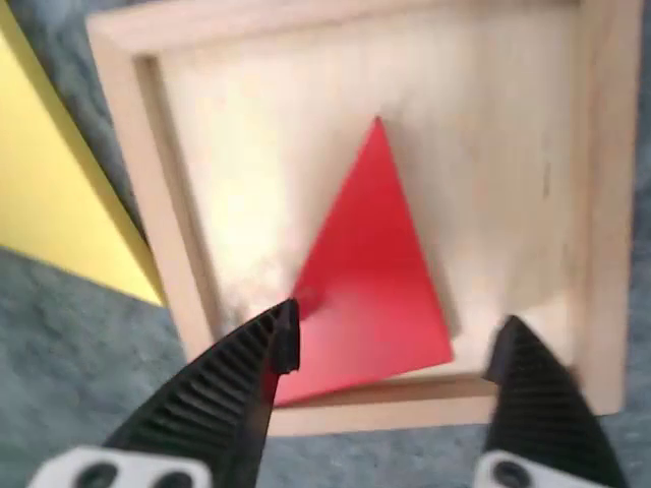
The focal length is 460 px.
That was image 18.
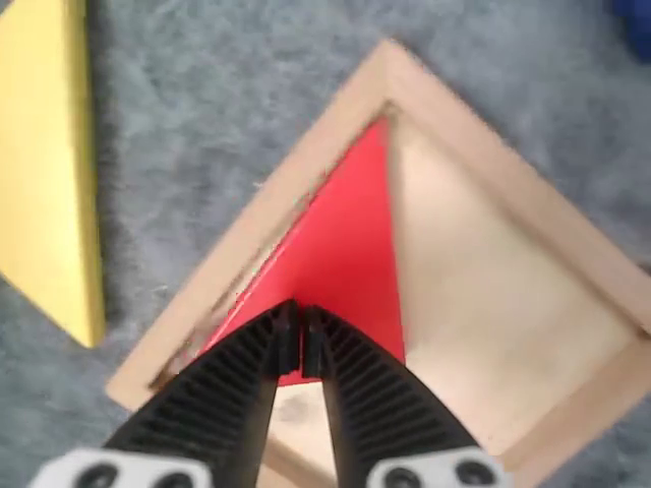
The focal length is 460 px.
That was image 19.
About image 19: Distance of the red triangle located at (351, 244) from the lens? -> The red triangle located at (351, 244) sits about 0.118 m away.
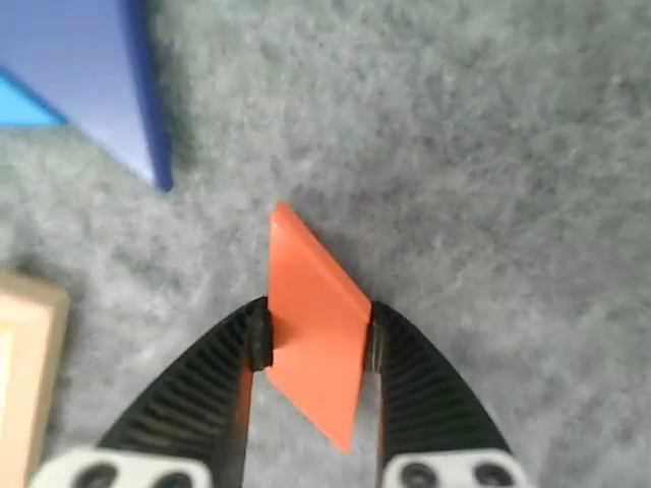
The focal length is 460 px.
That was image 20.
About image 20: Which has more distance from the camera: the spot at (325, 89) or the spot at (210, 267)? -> Farther: the spot at (210, 267)
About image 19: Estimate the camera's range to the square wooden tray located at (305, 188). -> I'd say 0.115 m.
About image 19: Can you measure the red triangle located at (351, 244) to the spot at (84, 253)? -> Just about 0.070 m.
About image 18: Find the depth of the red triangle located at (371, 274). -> About 0.131 m from the camera.
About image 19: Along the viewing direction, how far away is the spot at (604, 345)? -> Roughly 0.139 m from the viewpoint.
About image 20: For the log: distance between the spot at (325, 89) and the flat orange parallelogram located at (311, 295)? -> Somewhere around 0.048 m.
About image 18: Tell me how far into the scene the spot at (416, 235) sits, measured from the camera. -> Maybe 0.126 m.
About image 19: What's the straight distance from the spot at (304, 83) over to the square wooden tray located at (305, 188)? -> Approximately 0.027 m.
